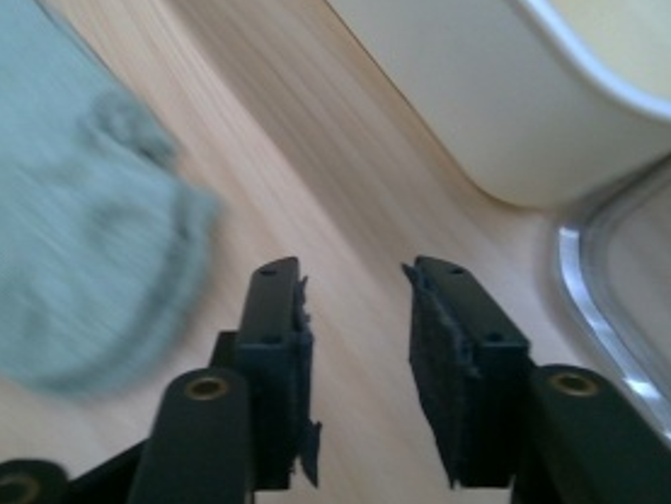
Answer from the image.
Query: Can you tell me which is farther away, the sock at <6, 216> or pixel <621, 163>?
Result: sock at <6, 216>
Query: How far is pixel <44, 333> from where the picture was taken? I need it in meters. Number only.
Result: 0.153
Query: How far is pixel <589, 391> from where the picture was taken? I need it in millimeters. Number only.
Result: 68
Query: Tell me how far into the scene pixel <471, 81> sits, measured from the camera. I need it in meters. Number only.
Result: 0.128
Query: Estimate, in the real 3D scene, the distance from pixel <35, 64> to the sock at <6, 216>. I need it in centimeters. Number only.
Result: 5.2
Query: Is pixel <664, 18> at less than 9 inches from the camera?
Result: Yep
